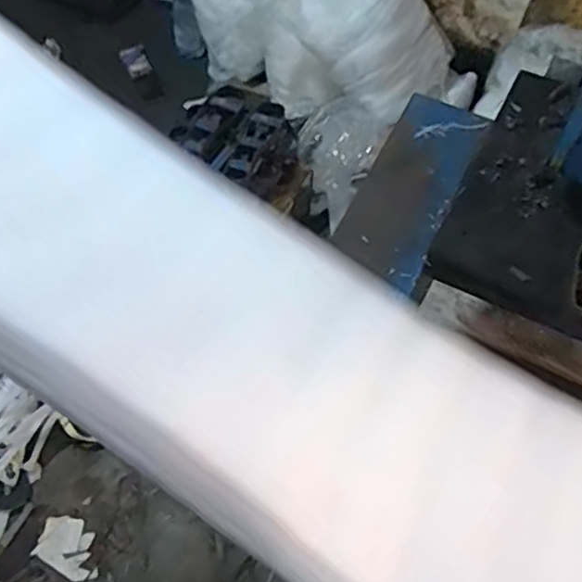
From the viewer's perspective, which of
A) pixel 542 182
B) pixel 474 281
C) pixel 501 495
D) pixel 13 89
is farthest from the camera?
pixel 542 182

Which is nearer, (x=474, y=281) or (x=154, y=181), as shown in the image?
(x=154, y=181)

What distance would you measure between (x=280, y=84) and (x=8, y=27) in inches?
47.68

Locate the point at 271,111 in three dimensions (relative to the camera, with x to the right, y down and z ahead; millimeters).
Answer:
(-41, -371, 1374)

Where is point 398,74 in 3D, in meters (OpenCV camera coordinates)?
(0.248, -0.496, 1.521)

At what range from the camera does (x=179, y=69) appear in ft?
6.665

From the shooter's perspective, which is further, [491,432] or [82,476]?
[82,476]

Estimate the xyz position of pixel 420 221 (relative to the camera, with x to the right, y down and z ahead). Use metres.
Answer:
(0.159, -0.084, 0.805)

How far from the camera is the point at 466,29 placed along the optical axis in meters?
1.675

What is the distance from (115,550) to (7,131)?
103.4 cm

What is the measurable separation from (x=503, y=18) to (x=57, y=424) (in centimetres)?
138.7

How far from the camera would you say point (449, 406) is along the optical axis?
19.67 inches

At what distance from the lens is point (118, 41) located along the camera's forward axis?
2.227m

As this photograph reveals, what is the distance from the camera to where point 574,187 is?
64.9 centimetres

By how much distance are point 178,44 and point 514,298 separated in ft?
5.111

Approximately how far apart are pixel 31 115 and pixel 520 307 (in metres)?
0.447

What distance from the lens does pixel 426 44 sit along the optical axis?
4.970 ft

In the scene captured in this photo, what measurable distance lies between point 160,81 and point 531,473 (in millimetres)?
1908

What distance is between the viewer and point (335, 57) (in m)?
1.523

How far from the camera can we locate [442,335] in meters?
0.553

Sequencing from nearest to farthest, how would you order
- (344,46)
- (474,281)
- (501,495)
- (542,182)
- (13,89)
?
(501,495) → (13,89) → (474,281) → (542,182) → (344,46)

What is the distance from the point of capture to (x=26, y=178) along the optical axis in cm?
49.2

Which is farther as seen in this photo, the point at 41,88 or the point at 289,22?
the point at 289,22
